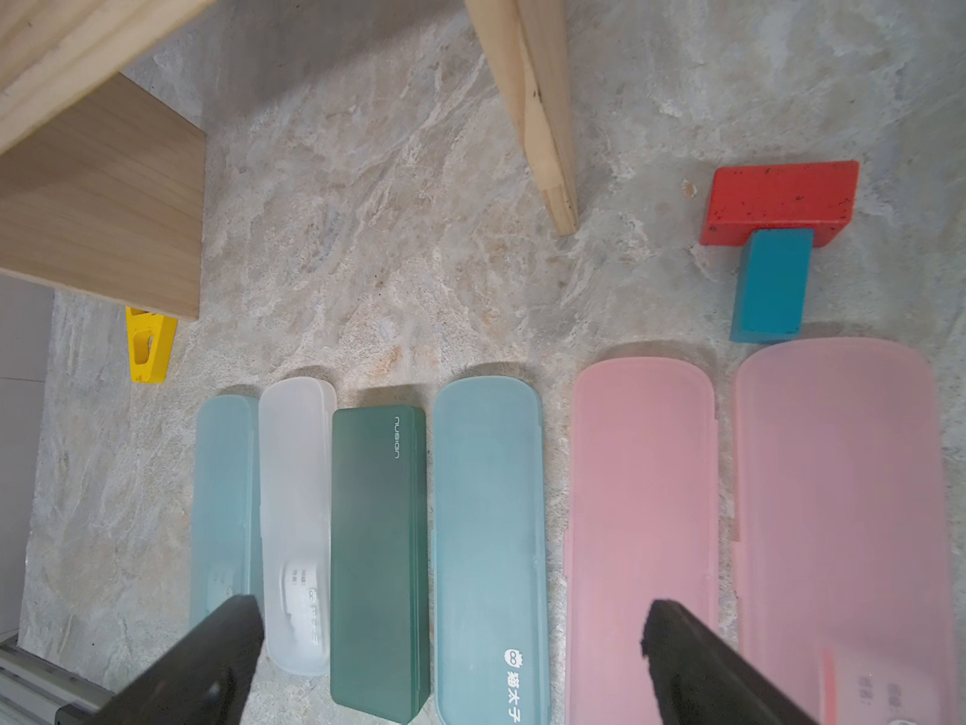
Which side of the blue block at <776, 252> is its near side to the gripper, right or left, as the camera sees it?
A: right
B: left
B
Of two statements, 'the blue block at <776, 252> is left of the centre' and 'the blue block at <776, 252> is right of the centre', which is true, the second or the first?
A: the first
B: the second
B
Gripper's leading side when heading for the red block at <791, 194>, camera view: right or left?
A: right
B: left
A
